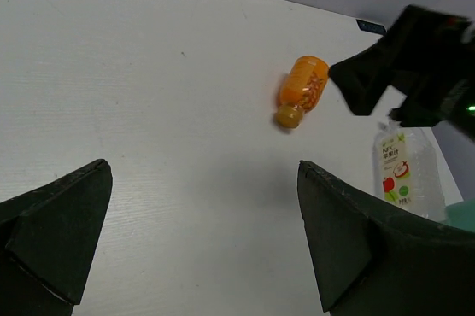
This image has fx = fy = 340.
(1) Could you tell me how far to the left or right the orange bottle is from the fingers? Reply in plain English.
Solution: Roughly 14.3 centimeters to the right.
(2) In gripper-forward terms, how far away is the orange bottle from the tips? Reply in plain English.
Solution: 31.0 centimeters.
